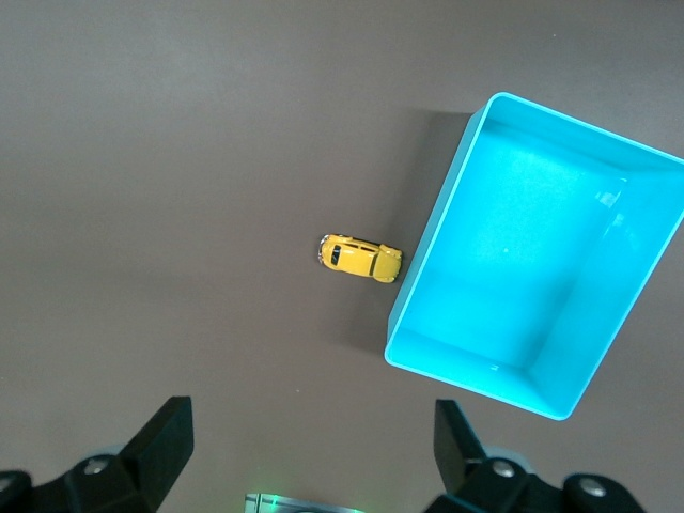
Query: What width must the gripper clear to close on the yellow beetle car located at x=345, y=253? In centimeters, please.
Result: 4.5cm.
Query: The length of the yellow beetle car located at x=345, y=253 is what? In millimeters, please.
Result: 109mm.
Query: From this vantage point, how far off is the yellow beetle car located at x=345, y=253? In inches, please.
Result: 21.0in.
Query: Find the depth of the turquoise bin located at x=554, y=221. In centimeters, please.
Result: 54.2cm.
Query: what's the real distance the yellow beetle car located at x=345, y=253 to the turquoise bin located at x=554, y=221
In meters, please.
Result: 0.278m.
